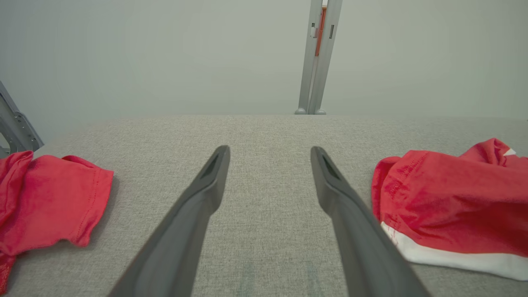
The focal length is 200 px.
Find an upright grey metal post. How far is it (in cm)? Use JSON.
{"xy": [315, 62], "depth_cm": 61.2}
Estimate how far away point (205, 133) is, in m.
0.315
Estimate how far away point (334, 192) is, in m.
0.077
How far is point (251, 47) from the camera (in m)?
0.582
